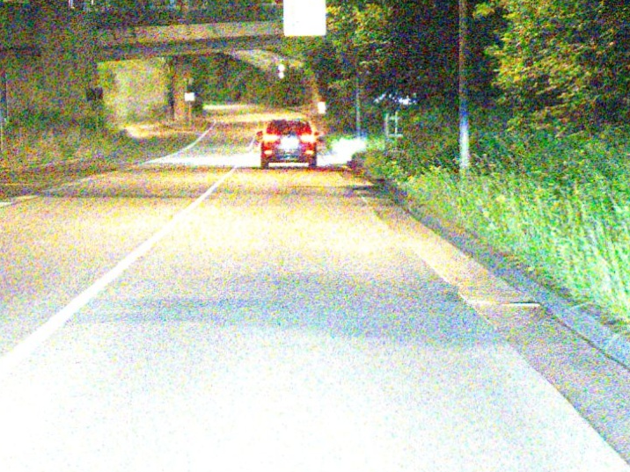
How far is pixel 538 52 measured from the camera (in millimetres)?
44956

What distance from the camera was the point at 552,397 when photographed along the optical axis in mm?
17000

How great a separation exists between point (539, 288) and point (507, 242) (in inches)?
252

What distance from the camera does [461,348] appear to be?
20425 millimetres

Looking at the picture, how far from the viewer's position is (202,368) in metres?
18.5

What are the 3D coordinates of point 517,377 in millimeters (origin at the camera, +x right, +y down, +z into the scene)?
(1226, 848, 18250)

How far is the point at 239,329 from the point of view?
72.2 feet

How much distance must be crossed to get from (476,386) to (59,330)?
496 centimetres

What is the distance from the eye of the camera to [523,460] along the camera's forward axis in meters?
13.7

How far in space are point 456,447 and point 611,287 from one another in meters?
8.27

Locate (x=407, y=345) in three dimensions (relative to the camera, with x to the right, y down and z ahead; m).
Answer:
(0.64, 0.75, 20.78)

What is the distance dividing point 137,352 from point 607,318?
357 centimetres

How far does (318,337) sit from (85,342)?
1.66 meters

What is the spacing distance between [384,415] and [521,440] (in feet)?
4.40

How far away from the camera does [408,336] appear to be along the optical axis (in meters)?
21.8

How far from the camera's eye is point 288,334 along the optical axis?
71.0 ft

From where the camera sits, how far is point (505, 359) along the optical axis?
19.5 metres

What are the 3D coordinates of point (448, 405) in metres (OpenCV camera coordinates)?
(0.72, 0.92, 16.42)
